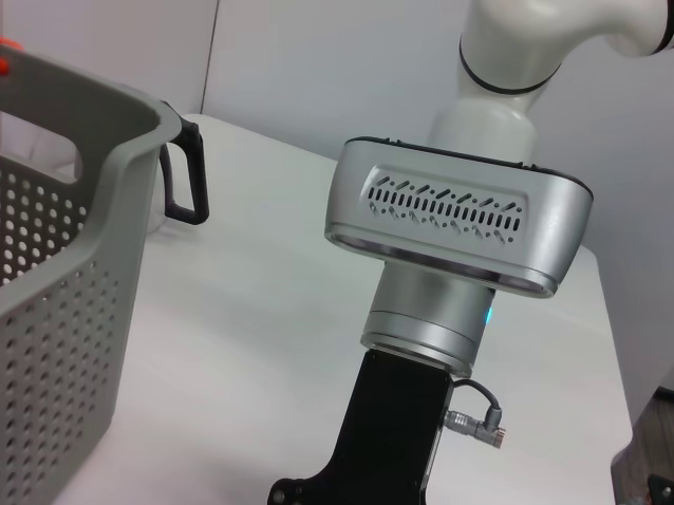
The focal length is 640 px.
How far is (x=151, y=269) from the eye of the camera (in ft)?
1.783

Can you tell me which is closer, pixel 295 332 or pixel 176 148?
pixel 295 332

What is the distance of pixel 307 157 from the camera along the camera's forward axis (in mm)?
875

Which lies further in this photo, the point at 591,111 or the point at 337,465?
the point at 591,111

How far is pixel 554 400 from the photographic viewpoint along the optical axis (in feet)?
1.728

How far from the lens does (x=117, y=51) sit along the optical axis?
69.0 centimetres

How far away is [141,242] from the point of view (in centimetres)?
31.9

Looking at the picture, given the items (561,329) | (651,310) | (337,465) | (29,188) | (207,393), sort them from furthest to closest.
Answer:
1. (651,310)
2. (561,329)
3. (207,393)
4. (29,188)
5. (337,465)

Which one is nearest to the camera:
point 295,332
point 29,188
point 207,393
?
point 29,188

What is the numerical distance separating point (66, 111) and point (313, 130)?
0.603 m

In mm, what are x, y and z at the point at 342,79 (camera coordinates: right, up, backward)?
(8, 238, -891)

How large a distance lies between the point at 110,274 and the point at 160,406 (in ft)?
0.471

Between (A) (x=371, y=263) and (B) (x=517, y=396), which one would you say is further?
(A) (x=371, y=263)

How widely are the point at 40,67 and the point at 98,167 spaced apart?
5.9 centimetres

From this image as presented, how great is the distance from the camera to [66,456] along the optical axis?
12.74 inches

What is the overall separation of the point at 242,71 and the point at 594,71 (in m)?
0.464

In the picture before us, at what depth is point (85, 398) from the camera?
1.038ft

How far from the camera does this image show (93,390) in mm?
327

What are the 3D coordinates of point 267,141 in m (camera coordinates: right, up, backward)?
(-0.096, 0.155, -0.896)

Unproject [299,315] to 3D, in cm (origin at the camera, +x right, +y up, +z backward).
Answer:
(-3.2, -5.3, -53.9)

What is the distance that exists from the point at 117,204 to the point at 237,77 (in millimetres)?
691

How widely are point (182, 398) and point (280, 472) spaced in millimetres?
83

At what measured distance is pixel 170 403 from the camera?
1.363 ft
